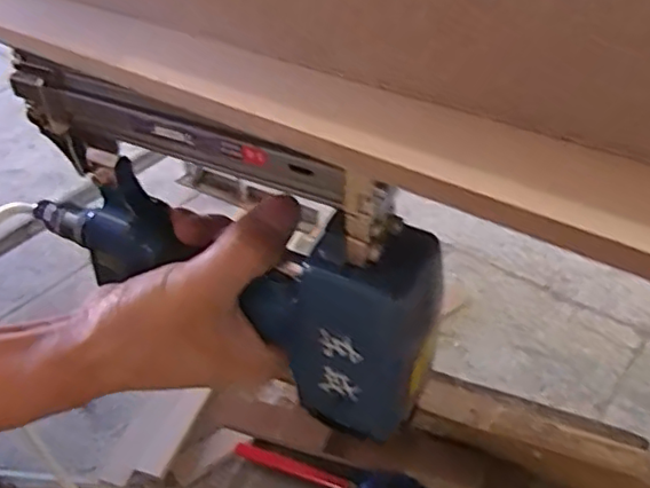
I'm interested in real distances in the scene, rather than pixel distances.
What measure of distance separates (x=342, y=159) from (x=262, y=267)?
0.260ft

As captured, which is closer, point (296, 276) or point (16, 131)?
point (296, 276)

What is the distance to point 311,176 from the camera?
0.259m

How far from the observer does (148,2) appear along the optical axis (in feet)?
0.909

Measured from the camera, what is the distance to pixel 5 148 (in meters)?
2.004

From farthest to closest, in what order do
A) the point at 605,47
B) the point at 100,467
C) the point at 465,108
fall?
the point at 100,467
the point at 465,108
the point at 605,47

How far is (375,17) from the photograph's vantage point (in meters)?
0.208

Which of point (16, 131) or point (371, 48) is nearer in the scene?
point (371, 48)

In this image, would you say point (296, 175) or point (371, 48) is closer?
point (371, 48)

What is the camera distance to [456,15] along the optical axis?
190mm

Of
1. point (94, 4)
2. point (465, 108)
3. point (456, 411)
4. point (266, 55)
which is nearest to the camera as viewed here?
point (465, 108)

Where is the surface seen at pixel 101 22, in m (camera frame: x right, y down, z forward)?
(-0.104, -0.103, 0.298)

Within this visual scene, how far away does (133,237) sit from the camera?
0.350 meters

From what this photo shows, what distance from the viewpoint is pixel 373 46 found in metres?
0.214

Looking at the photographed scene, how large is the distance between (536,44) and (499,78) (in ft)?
0.049

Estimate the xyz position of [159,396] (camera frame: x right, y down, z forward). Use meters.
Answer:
(-0.321, 0.297, 1.254)

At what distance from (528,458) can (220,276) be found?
1.376 feet

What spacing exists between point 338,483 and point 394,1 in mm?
540

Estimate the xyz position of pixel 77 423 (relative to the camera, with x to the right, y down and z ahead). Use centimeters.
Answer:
(-47.5, 34.3, 123.1)

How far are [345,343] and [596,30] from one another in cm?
15.8

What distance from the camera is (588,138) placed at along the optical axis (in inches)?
7.36

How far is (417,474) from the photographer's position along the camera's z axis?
623mm

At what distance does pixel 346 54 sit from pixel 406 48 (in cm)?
2.4
